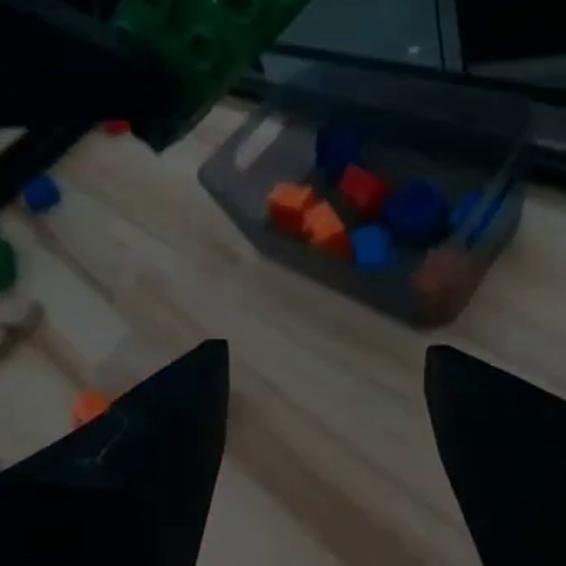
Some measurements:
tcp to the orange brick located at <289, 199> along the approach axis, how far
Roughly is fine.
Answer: Close to 30 cm.
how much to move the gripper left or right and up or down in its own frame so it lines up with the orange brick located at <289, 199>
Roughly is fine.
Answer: Move 1 cm left and 4 cm down.
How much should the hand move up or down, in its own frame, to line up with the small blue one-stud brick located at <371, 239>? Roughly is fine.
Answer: Shift 5 cm down.
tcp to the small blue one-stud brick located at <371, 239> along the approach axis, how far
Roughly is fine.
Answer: Close to 24 cm.
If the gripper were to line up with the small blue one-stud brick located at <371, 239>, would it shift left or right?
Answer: Right!
